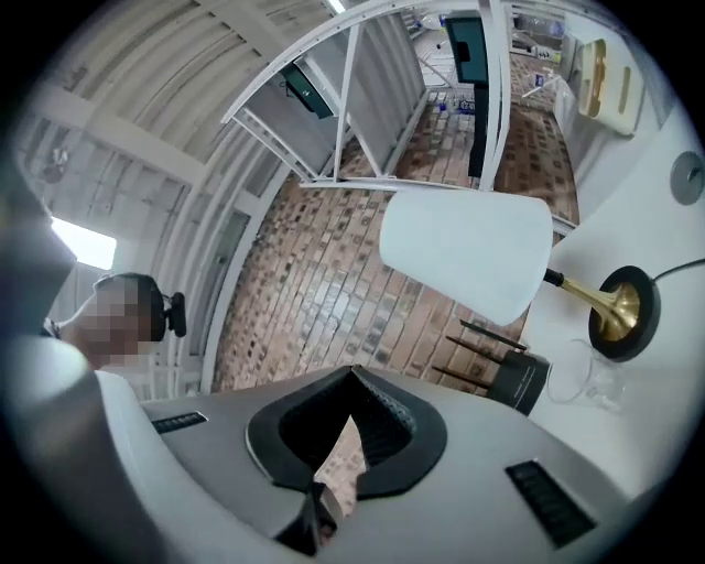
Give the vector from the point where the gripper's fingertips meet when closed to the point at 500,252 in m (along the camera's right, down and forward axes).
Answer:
(0.159, -0.085, 0.029)

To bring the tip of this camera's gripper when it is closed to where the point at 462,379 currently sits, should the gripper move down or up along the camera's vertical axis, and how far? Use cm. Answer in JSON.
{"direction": "down", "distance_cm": 30.4}

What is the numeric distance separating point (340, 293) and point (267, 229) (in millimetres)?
979

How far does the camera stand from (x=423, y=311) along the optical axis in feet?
2.071

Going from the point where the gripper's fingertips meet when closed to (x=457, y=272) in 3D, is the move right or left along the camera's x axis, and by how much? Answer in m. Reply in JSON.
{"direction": "right", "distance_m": 0.131}

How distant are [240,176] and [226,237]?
837 millimetres

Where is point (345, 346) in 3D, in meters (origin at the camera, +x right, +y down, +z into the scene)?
(-0.031, 0.296, 0.756)

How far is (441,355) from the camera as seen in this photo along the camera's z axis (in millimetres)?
563

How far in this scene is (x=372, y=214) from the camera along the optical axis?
84.1 cm

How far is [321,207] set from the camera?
1.043m

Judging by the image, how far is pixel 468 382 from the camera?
1.602 feet

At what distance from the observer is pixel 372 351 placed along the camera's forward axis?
0.691m

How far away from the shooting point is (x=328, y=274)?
0.891 m

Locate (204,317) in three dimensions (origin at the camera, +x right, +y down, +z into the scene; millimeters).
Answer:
(-2027, 470, 1825)

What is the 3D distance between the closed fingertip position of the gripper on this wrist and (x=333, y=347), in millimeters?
731

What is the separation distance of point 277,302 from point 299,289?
0.214 meters

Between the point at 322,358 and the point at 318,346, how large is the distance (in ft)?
0.211

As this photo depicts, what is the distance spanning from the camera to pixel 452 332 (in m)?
0.564

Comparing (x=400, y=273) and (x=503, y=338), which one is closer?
(x=503, y=338)

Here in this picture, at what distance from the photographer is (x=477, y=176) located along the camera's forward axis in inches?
19.55

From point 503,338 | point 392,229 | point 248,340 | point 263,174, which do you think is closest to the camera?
point 392,229

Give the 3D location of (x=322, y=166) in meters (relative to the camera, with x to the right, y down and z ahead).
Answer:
(-0.210, -0.823, 1.025)

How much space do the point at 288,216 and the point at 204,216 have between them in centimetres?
82.0

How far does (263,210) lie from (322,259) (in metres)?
1.005

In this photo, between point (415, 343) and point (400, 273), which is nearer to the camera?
point (415, 343)

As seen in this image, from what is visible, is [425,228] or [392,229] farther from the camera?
[392,229]

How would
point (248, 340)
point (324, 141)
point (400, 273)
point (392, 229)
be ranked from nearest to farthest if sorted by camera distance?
point (392, 229) < point (400, 273) < point (324, 141) < point (248, 340)
